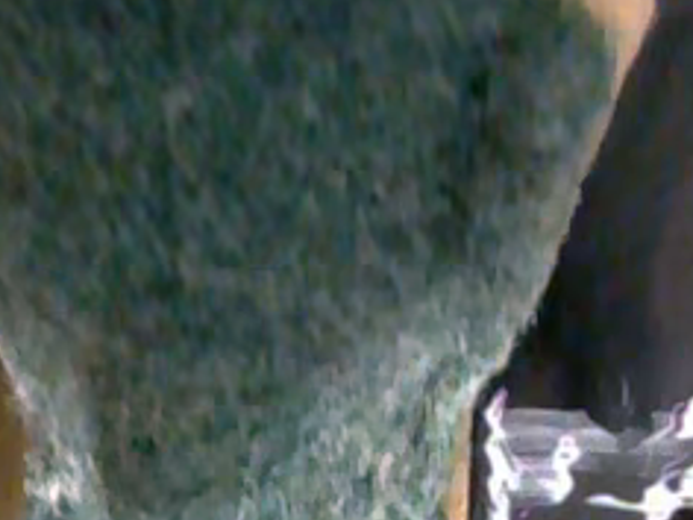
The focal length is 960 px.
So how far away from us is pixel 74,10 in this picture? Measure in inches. 2.0
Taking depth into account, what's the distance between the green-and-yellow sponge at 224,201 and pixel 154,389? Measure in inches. 0.6
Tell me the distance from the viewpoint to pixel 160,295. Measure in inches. 2.4
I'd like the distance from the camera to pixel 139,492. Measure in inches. 2.7
